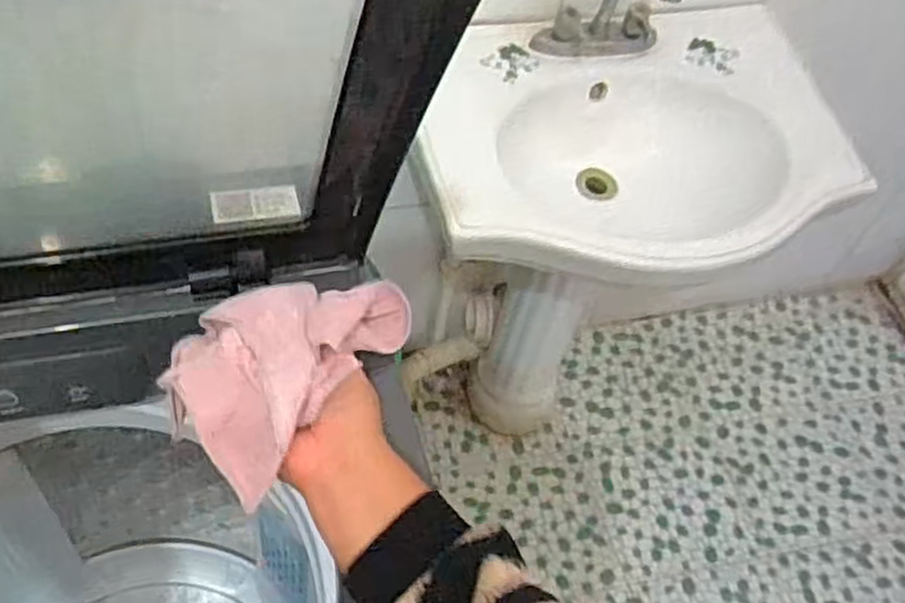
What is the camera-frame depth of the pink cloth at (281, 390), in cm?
51.2
